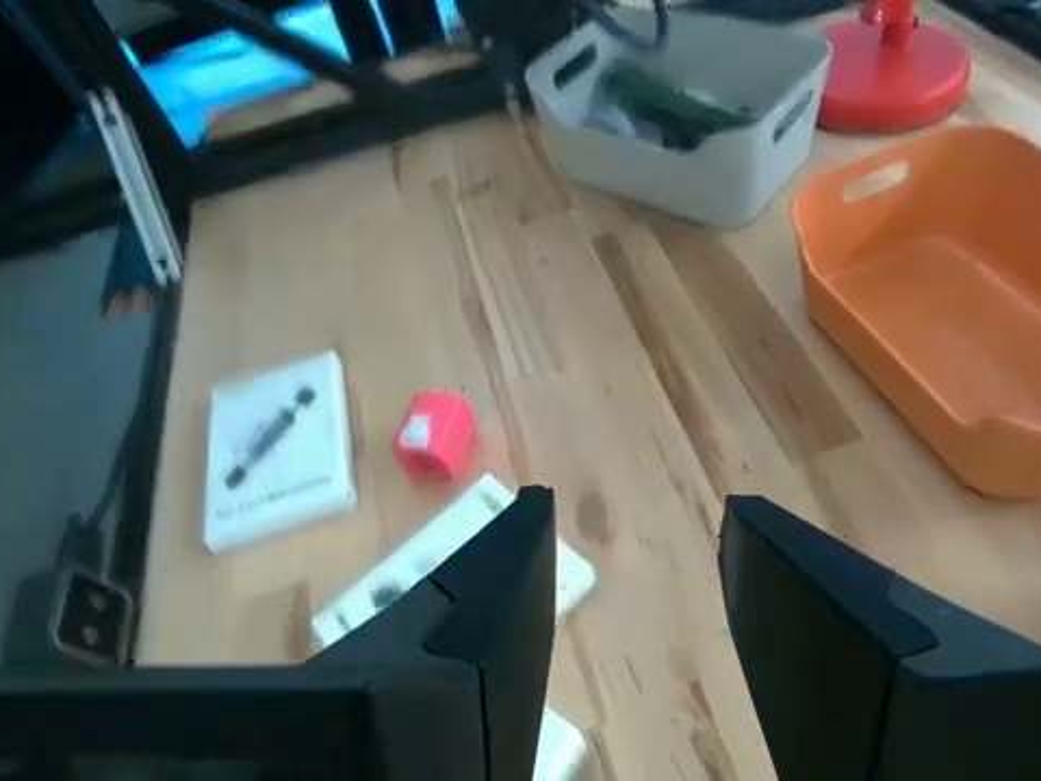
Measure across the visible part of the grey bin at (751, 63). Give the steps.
Physical size: about 20.9 cm
Edges: (533, 95), (812, 134)
Size in pixels = sqrt((812 - 533)^2 + (134 - 95)^2) = 282 px
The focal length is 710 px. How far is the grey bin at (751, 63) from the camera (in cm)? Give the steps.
Depth = focal length * physical size / size in pixels = 710 * 20.9 / 282 = 52.6 cm
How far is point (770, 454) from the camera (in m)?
0.38
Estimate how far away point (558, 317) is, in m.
0.47
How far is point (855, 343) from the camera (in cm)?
38.7
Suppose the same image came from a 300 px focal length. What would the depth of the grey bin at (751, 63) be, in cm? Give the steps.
Depth = focal length * physical size / size in pixels = 300 * 20.9 / 282 = 22.2 cm
